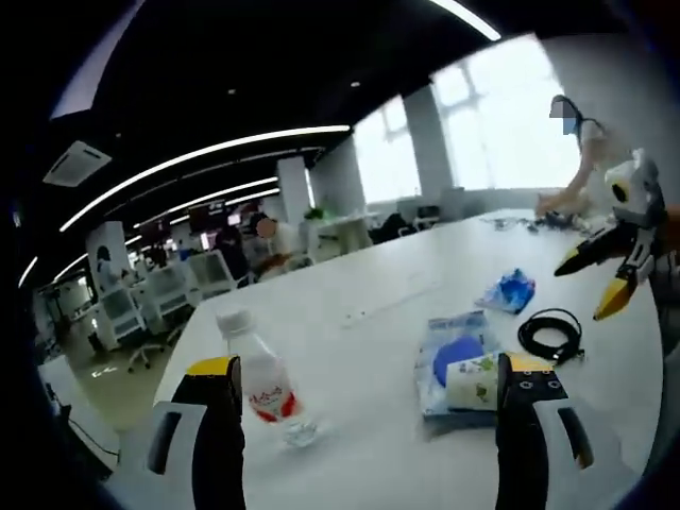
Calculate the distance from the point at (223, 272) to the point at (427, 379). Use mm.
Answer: I'd say 2044 mm.
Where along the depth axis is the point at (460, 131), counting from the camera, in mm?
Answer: Roughly 2333 mm.
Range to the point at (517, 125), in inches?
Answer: I'd say 65.4 in.
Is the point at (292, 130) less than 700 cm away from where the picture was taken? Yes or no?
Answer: yes
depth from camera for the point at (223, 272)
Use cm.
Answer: Approximately 178.2 cm.
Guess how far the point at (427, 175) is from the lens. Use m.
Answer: It's 3.053 m away.
